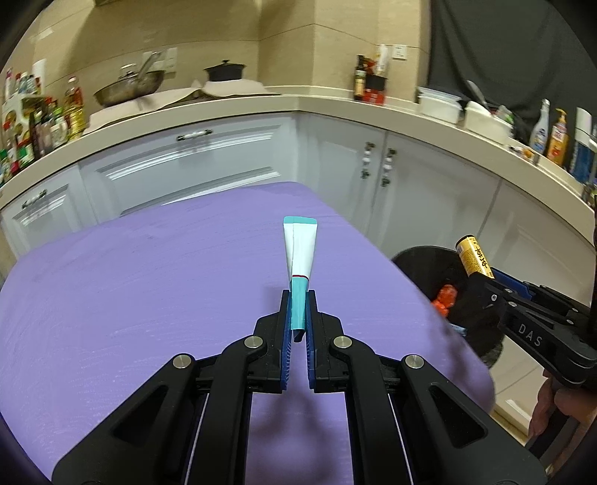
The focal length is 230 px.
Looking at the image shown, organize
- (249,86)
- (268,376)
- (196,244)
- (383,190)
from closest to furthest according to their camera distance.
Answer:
1. (268,376)
2. (196,244)
3. (383,190)
4. (249,86)

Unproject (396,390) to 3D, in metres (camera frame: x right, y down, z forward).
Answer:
(0.033, 0.052, 0.063)

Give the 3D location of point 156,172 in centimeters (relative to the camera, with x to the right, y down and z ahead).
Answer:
(-45.1, -21.6, 59.6)

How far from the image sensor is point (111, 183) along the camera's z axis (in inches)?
20.06

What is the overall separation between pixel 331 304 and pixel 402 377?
17.0cm

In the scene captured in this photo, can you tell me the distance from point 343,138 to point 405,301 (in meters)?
0.611

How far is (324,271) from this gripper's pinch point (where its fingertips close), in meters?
0.142

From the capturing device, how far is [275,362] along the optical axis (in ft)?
0.235

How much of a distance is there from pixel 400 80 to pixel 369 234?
2.767 feet

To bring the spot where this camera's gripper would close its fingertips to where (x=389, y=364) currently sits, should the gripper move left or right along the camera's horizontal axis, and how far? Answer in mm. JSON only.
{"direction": "right", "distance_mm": 33}

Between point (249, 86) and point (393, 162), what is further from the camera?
point (249, 86)

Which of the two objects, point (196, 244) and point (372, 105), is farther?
point (372, 105)

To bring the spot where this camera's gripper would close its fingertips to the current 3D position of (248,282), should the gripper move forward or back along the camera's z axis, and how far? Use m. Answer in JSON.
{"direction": "forward", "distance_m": 0.121}

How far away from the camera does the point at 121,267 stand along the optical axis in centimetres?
25.3

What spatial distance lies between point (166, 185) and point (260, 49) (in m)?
0.996

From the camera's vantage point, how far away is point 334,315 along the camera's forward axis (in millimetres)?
220

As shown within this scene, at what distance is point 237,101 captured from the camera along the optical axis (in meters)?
0.625

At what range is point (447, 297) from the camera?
0.429 meters

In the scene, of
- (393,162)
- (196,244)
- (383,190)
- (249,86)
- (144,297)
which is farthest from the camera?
(249,86)

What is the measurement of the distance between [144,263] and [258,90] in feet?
2.639

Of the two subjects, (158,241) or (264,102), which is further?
(264,102)

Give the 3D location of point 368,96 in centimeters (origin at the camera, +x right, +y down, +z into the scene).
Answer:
(32.7, -70.4, 92.1)

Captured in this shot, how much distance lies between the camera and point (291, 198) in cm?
41.5

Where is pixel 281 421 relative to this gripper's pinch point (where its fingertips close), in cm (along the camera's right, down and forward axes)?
(-1.4, 10.4, 0.7)

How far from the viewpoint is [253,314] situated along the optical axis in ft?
0.719

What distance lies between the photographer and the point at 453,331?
0.200 m

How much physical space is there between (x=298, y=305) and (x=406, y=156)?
1.908ft
